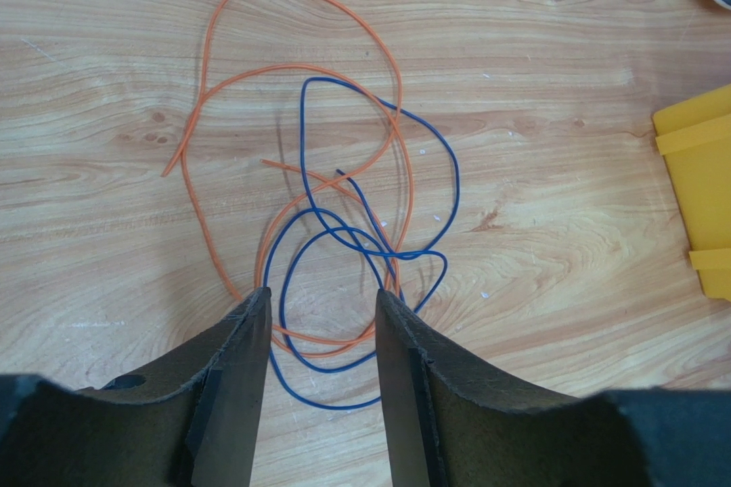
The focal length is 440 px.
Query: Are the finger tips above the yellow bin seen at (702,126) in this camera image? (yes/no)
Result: no
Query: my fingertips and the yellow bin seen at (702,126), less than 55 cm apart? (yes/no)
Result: yes
